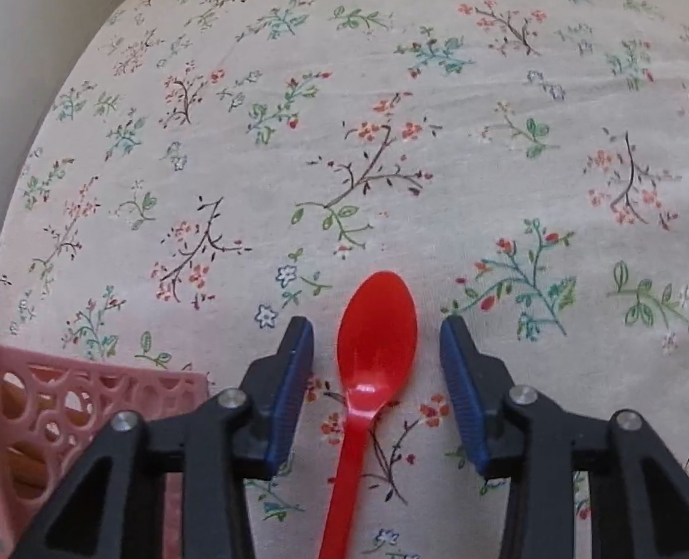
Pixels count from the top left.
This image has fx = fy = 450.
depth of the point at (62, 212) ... 20 centimetres
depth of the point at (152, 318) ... 16 centimetres
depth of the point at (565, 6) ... 15 centimetres
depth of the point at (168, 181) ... 18 centimetres
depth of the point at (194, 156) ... 18 centimetres
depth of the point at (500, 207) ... 13 centimetres
